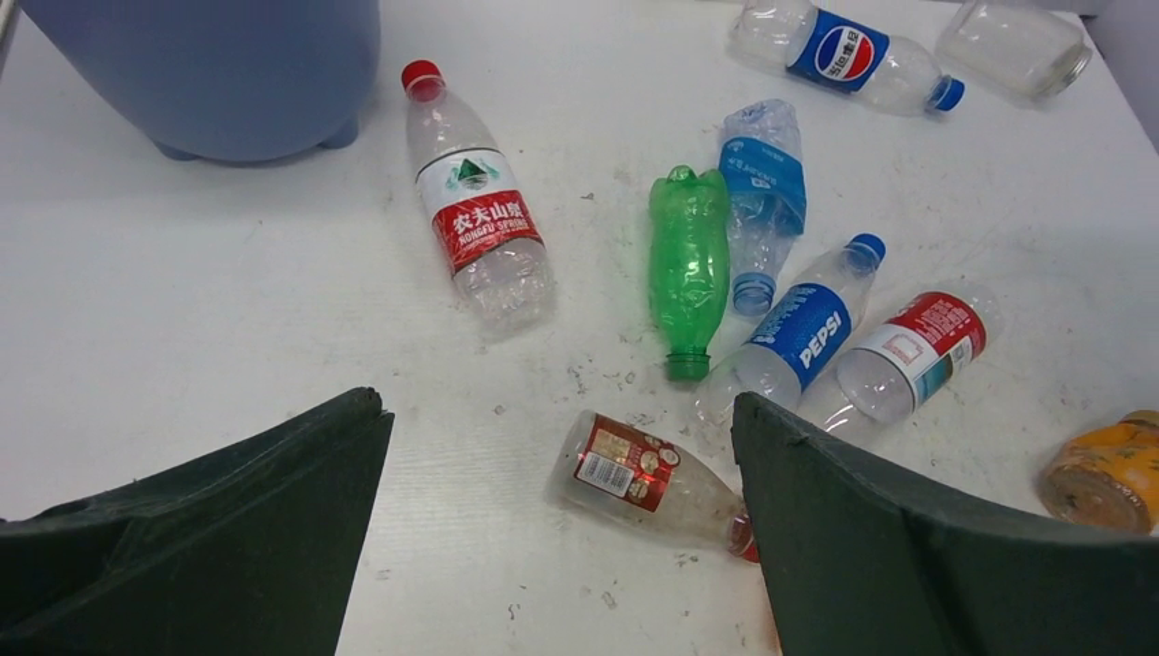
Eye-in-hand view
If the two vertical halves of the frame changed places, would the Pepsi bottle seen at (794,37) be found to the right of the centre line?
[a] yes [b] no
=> b
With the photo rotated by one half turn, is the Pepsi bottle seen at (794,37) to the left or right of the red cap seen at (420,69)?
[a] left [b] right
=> a
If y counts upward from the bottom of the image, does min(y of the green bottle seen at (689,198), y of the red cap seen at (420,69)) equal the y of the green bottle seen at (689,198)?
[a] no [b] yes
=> b
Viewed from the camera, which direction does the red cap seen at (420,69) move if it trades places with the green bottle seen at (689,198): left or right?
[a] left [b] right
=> b
